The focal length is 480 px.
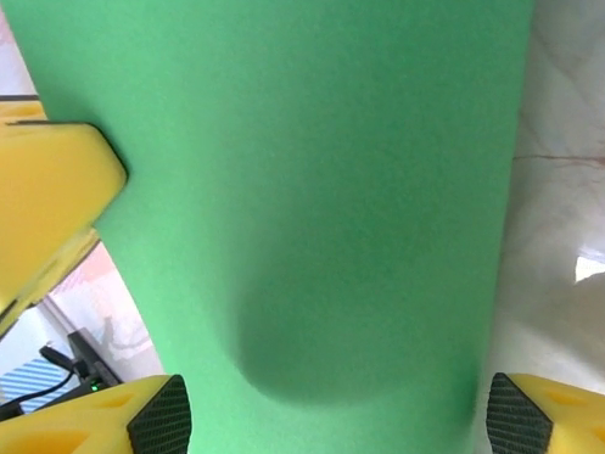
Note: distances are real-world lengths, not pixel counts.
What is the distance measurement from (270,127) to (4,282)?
0.06m

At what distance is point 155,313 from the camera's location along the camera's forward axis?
0.411 feet

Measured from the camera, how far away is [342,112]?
81 millimetres

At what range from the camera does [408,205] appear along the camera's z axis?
0.278 ft

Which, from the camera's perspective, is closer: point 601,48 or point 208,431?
point 601,48

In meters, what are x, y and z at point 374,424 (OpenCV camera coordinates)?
(0.016, 0.044, 0.107)

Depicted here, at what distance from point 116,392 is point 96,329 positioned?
0.41 meters

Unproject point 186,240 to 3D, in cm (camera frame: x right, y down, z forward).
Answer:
(-2.5, 0.3, 10.7)

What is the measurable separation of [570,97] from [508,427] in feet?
0.19

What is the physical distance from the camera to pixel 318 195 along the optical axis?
0.292 ft

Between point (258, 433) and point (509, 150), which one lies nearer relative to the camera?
point (509, 150)

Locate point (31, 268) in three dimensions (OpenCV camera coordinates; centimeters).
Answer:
(-5.3, 0.8, 9.6)

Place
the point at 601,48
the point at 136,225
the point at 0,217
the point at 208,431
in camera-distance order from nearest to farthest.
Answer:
the point at 601,48 < the point at 0,217 < the point at 136,225 < the point at 208,431

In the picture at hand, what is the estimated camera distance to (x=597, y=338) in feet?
0.30

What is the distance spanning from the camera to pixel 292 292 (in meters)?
0.10

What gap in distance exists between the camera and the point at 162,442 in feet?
0.28

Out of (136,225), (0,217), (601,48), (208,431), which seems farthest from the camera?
(208,431)

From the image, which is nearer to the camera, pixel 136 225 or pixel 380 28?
pixel 380 28

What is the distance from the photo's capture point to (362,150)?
0.271 ft

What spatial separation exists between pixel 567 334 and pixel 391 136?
0.184 ft

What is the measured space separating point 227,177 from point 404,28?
0.142 feet

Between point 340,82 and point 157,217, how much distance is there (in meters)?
0.05

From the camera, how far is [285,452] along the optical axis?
122 millimetres
